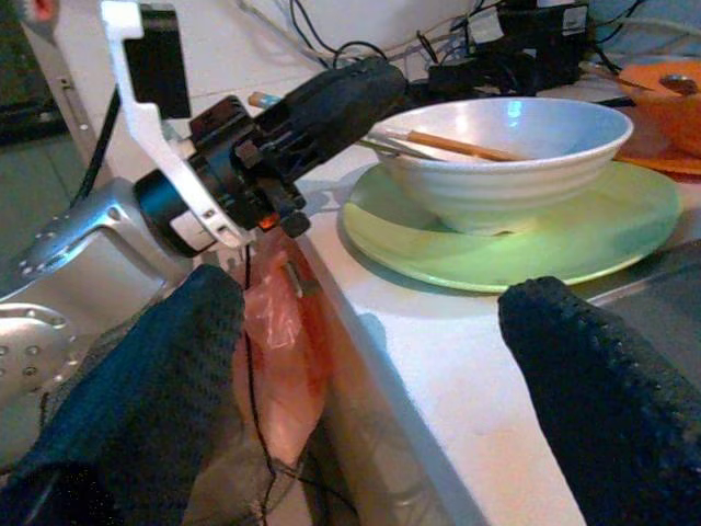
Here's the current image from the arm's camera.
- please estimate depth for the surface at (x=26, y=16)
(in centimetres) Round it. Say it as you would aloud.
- Sixty-two centimetres.
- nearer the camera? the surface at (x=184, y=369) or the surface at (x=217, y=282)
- The surface at (x=184, y=369).
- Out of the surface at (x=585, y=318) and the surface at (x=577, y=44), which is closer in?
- The surface at (x=585, y=318).
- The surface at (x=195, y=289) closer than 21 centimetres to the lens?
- Yes.
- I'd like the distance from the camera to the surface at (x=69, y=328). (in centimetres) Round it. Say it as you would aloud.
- Twenty centimetres.
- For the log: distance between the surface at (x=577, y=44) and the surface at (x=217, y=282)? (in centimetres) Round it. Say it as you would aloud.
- Seventy-one centimetres.
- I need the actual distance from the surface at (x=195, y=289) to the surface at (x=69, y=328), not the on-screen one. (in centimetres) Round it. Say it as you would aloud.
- Fifteen centimetres.
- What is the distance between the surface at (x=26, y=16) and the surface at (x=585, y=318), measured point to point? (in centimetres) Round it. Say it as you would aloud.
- Eighty-one centimetres.
